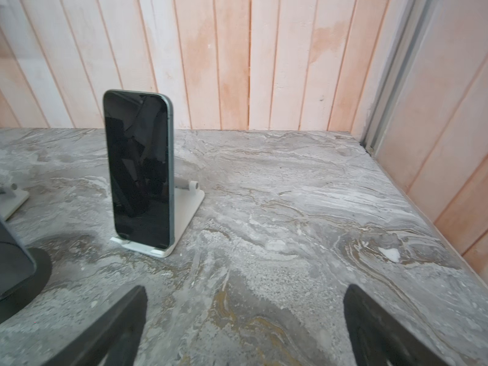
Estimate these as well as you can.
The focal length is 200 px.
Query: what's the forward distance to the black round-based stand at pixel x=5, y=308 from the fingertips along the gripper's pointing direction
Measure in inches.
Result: Something like 2.4 in.
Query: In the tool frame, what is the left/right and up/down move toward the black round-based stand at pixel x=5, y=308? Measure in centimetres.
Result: It's 22.1 cm to the left and 10.0 cm down in the gripper's frame.
